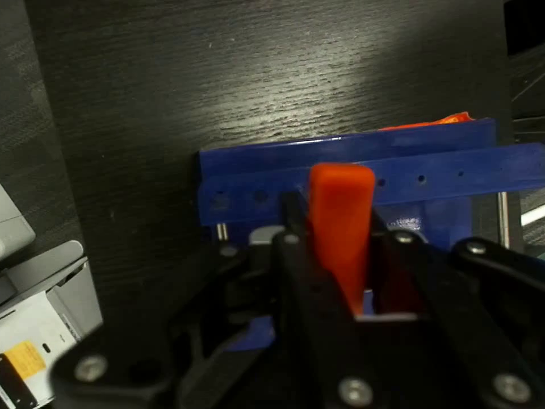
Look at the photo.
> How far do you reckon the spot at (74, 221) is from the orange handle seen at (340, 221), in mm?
1327
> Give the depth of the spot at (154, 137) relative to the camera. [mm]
286
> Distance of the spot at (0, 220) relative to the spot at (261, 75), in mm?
1167
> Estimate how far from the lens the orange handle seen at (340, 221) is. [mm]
136
